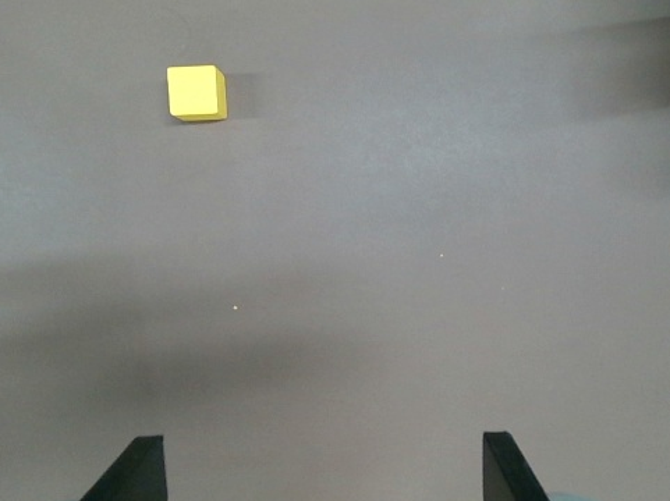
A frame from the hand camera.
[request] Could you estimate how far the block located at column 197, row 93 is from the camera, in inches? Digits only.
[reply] 21.8
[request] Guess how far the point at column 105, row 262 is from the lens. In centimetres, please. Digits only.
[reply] 62.6
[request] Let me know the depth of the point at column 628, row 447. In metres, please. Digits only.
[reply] 0.634
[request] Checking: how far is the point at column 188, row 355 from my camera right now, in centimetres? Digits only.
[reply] 63.5
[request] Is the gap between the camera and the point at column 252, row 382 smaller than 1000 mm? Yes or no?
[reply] Yes.
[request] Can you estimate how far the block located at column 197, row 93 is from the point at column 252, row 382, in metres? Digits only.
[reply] 0.327
